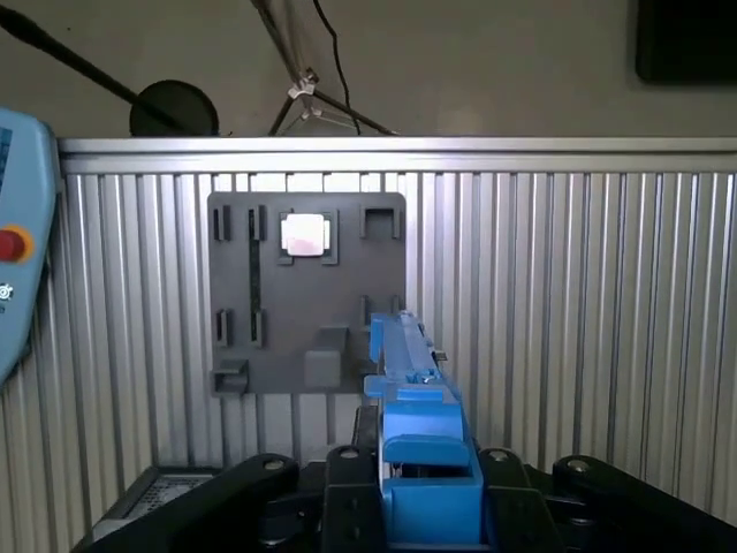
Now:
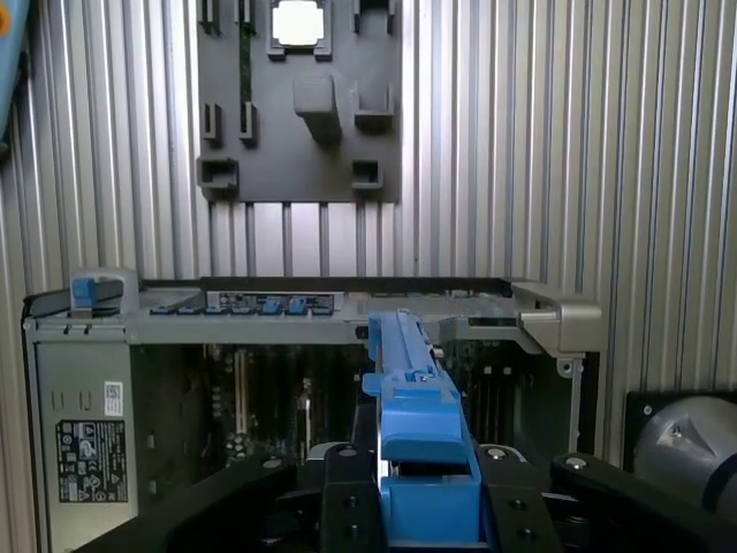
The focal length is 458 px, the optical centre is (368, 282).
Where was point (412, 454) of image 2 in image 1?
moved
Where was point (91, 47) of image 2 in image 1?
[107, 251]
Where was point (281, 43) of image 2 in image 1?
[289, 253]
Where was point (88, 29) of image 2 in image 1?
[104, 234]
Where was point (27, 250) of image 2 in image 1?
[46, 441]
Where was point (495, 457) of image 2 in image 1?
on the gripper
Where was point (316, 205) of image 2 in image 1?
[323, 397]
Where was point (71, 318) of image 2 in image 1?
out of view
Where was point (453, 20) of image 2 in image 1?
[454, 220]
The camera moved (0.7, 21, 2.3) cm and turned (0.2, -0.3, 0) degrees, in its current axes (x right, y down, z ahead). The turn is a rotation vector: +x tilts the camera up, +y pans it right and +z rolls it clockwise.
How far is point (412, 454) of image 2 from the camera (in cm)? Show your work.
In image 1: it moved, so can't triangulate
Depth ≈ 10.3 cm
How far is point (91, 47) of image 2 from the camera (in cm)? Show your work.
In image 1: (107, 251)
Lens distortion: small
Without the rotation = (107, 251) rotated by (-0.2, 0.3, 0) degrees = (110, 253)
Parallax in y = 253 - 47 = 206 px
Pixels from centre = 253 - 282 = -29 px
Depth = (focal length · move down - pixels from centre · move ahead) / parallax = (458 · 21 - (-29) · 2.3) / 206 = (9618 - (-66.7)) / 206 = 9684.7 / 206 = 47.0 cm
